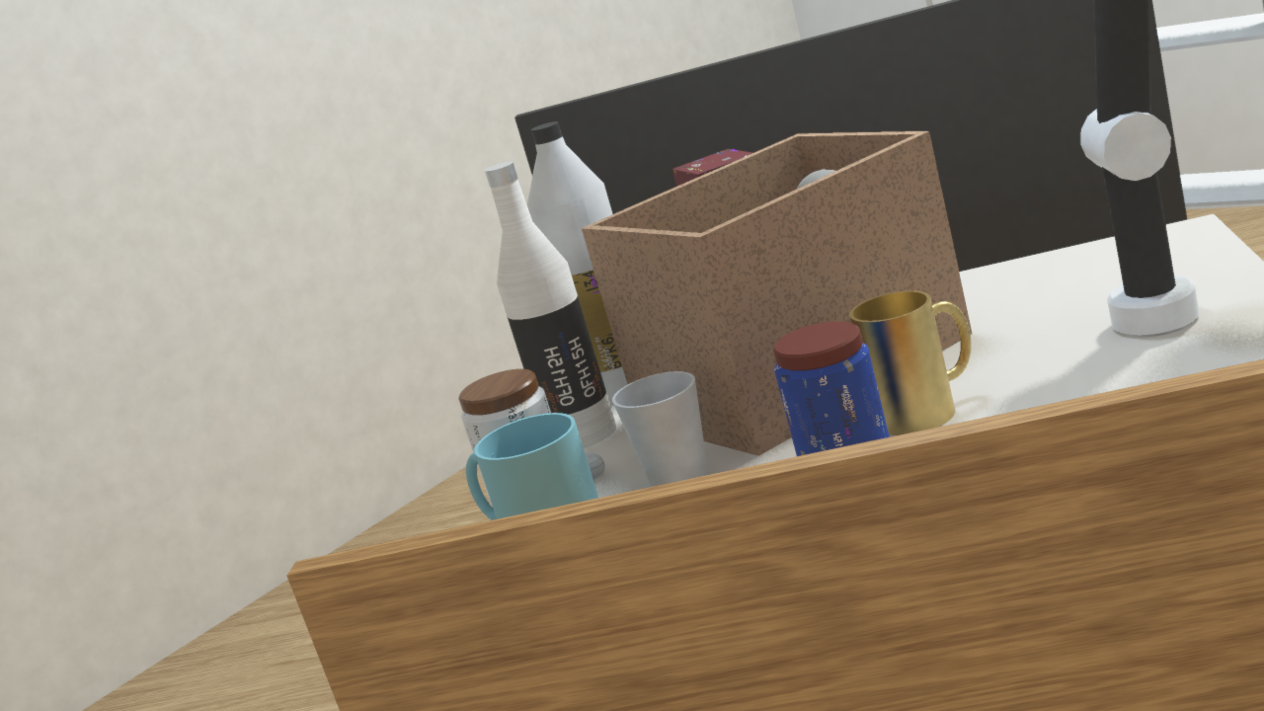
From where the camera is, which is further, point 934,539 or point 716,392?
point 716,392

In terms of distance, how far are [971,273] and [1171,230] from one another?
0.740ft

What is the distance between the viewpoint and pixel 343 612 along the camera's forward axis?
98.8cm

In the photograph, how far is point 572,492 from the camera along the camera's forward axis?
4.127 ft

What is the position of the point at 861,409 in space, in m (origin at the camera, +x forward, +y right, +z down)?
(1.227, 0.193, 0.045)

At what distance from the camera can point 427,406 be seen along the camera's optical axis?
4.154 meters

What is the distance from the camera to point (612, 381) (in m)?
1.608

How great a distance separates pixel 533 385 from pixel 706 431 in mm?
188

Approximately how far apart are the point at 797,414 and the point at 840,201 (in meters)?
0.260

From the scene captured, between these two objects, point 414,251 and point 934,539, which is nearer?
point 934,539

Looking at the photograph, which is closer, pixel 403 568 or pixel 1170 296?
pixel 403 568

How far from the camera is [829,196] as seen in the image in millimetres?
1389

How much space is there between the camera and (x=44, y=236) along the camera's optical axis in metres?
3.351

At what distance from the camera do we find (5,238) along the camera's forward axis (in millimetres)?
3286

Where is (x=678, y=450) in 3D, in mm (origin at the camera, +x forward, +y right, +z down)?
(1332, 43, 87)

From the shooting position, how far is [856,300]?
4.670 feet

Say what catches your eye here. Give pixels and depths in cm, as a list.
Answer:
- jar [829, 387]: 121.5 cm
- ball [595, 464]: 142.0 cm

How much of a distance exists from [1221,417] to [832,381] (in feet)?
1.265
